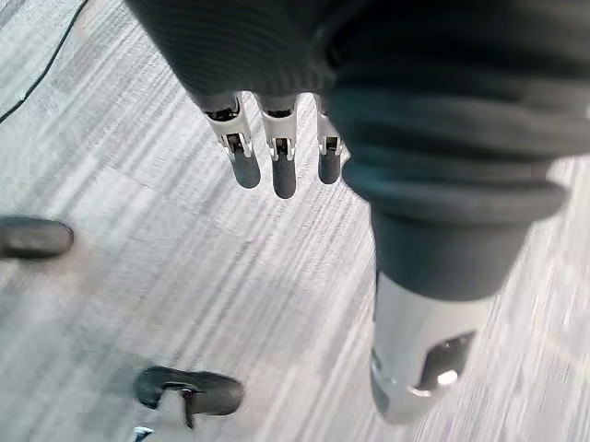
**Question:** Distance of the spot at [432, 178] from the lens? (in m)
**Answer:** about 0.049 m

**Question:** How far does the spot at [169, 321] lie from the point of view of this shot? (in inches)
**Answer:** about 19.1 in

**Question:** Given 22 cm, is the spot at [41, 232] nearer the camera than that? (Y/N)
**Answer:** N

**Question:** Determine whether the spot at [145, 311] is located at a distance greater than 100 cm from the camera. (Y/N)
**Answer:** N

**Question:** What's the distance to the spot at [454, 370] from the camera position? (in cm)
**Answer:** about 9.9 cm

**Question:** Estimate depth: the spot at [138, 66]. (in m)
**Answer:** about 0.505 m

